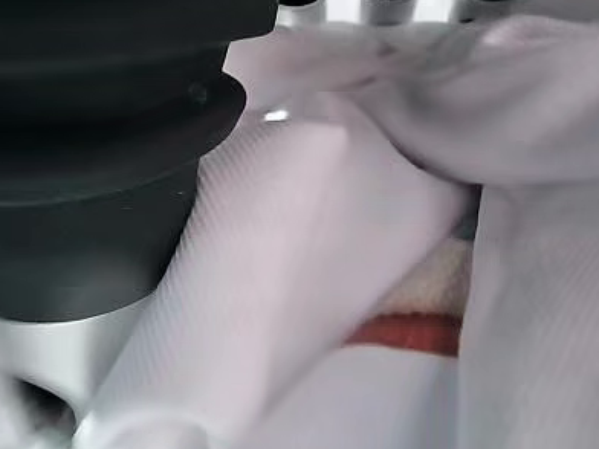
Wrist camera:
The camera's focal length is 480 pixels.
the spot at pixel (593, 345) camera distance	0.085m.
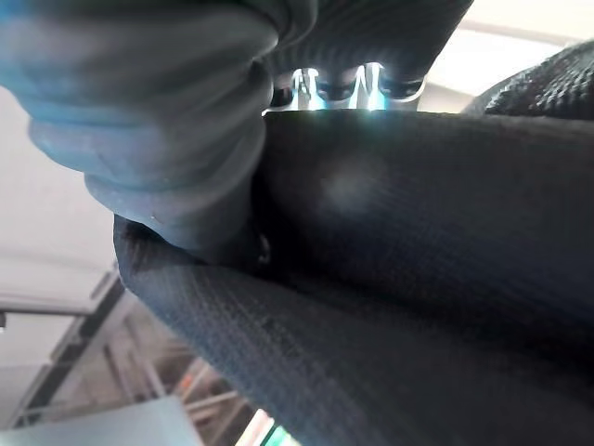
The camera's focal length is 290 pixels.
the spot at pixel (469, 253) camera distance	0.064m.
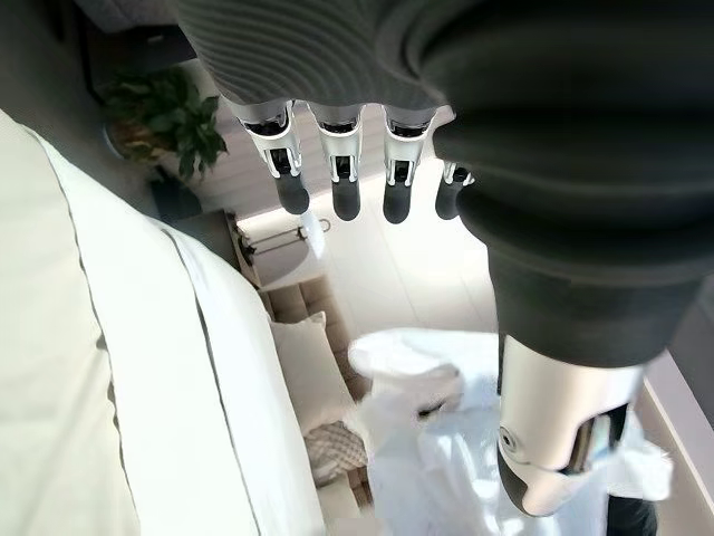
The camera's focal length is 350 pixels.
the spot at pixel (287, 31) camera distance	0.067m.
